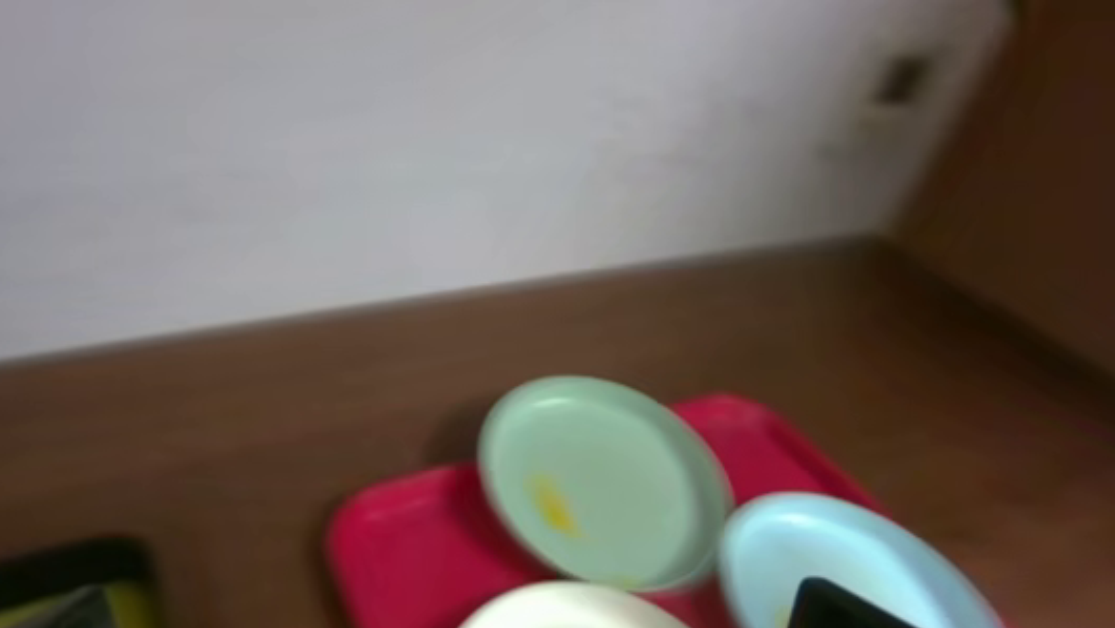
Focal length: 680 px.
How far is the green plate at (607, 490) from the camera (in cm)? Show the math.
Physical size: about 19.2 cm
Opposite edges: (480, 443), (724, 521)
Size in pixels = sqrt((724 - 480)^2 + (521 - 443)^2) = 256 px
Distance from the camera = focal length * physical size / size in pixels = 680 * 19.2 / 256 = 51.0 cm
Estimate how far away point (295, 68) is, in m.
0.485
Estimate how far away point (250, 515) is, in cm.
46.4
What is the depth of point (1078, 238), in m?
0.783
